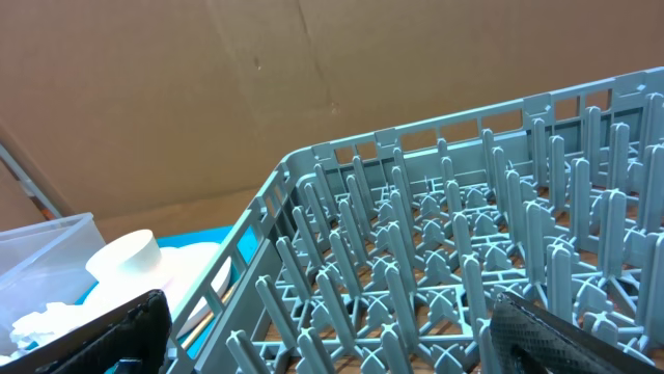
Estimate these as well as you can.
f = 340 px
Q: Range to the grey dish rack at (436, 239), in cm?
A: About 36.0 centimeters.
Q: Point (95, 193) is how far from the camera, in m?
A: About 0.839 meters.
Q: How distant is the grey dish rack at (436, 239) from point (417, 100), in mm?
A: About 285 millimeters.
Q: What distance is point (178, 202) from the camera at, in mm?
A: About 787 millimeters.
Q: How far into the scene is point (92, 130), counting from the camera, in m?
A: About 0.740 meters.
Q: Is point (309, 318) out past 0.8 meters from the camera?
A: No.
